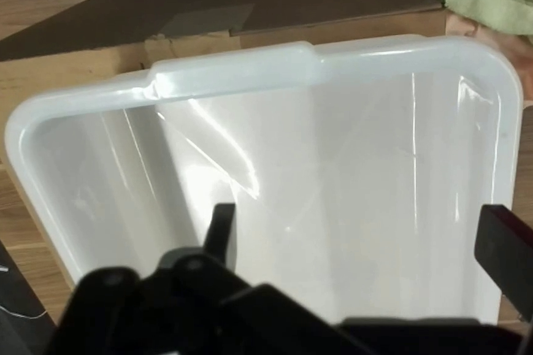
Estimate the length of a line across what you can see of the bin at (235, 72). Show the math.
Actual span ≈ 26.7 cm
Edges: (19, 179), (514, 179)
Span in the image = 514 - 19 = 495 px
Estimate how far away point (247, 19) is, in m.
0.333
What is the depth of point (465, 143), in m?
0.257
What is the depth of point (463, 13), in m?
0.519
